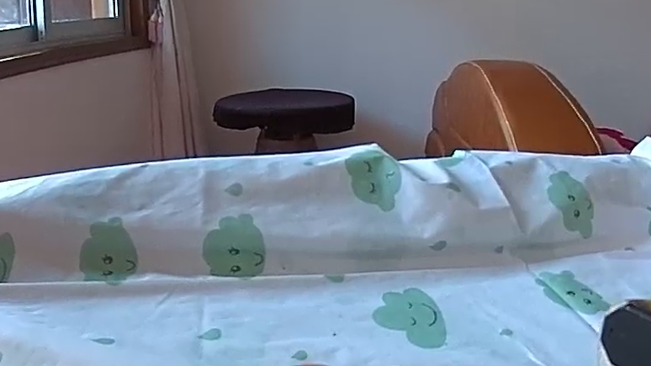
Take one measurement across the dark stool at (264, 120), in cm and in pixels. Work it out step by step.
Physical span ≈ 56.6 cm
Edges: (214, 120), (354, 120)
Span in the image = 354 - 214 = 140 px
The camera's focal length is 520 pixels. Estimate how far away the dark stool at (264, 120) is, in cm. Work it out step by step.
Depth = focal length · physical span / span in the image = 520 · 56.6 / 140 = 210.2 cm
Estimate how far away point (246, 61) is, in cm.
240.4
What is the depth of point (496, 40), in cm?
217.1
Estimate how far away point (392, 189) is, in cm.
39.4
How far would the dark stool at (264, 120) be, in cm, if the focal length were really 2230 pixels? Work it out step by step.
Depth = focal length · physical span / span in the image = 2230 · 56.6 / 140 = 901.6 cm
